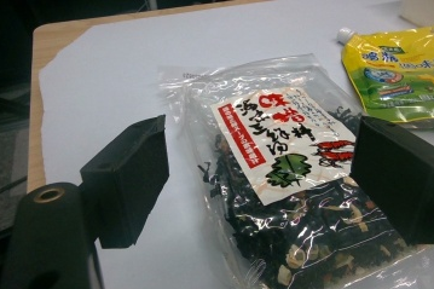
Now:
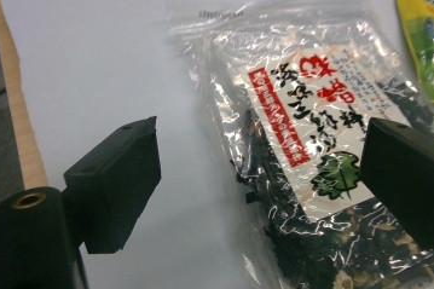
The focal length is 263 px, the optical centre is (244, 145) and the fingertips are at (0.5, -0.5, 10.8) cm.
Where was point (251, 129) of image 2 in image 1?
[219, 146]
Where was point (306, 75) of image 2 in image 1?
[264, 106]
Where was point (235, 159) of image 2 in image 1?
[202, 163]
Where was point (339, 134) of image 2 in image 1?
[290, 142]
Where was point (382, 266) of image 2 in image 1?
[332, 241]
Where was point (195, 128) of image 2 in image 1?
[175, 151]
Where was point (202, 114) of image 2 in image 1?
[180, 138]
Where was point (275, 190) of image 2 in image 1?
[234, 185]
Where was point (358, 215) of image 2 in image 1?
[308, 199]
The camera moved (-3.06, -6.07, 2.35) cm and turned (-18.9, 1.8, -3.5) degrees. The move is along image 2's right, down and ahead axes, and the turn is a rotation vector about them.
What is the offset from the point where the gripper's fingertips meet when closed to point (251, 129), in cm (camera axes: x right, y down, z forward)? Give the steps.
Same point in image 1: (219, 146)
Lens distortion: small
Without the rotation = (219, 146) rotated by (18.9, -1.8, 3.5) degrees = (212, 54)
Parallax in y = 54 - 129 = -75 px
Pixels from centre = 54 - 145 = -91 px
Depth = (focal length * move down - pixels from centre * move ahead) / parallax = (263 * (-6.07) - (-91) * 2.35) / (-75) = (-1596.41 - (-213.85)) / (-75) = -1382.56 / (-75) = 18.4 cm
Right of the camera = (x - centre x) * depth / focal length = (251 - 244) * 18.4 / 263 = 0.5 cm
Down from the camera = (y - centre y) * depth / focal length = (129 - 145) * 18.4 / 263 = -1.1 cm
Offset = (right, down, depth) - fingertips = (0.5, -1.1, 18.4) - (0.5, -0.5, 10.8) = (0.0, -0.6, 7.6) cm
Would the fingertips close on that exact spot? no
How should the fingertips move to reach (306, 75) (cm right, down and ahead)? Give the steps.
Same point in image 1: (264, 106)
Lens distortion: small
Without the rotation = (264, 106) rotated by (18.9, -1.8, 3.5) degrees = (263, 11)
Parallax in y = 11 - 75 = -64 px
Pixels from centre = 11 - 145 = -134 px
Depth = (focal length * move down - pixels from centre * move ahead) / parallax = (263 * (-6.07) - (-134) * 2.35) / (-64) = (-1596.41 - (-314.9)) / (-64) = -1281.51 / (-64) = 20.0 cm
Right of the camera = (x - centre x) * depth / focal length = (306 - 244) * 20.0 / 263 = 4.7 cm
Down from the camera = (y - centre y) * depth / focal length = (75 - 145) * 20.0 / 263 = -5.3 cm
Offset = (right, down, depth) - fingertips = (4.7, -5.3, 20.0) - (0.5, -0.5, 10.8) = (4.2, -4.8, 9.2) cm
Would the fingertips close on that exact spot? no
